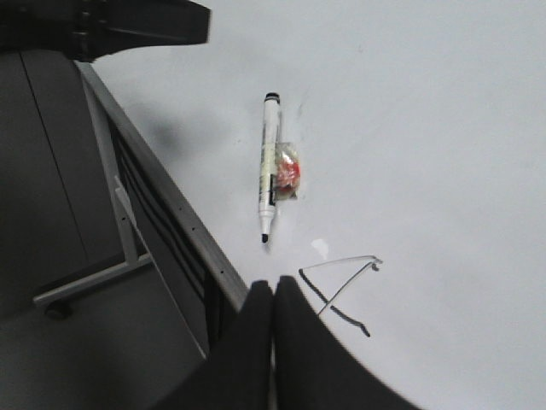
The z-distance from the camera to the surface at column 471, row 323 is 266 millimetres.
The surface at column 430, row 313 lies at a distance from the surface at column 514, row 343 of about 50 millimetres.
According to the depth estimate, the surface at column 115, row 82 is 617 millimetres from the camera.
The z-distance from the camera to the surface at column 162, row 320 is 1343 millimetres.
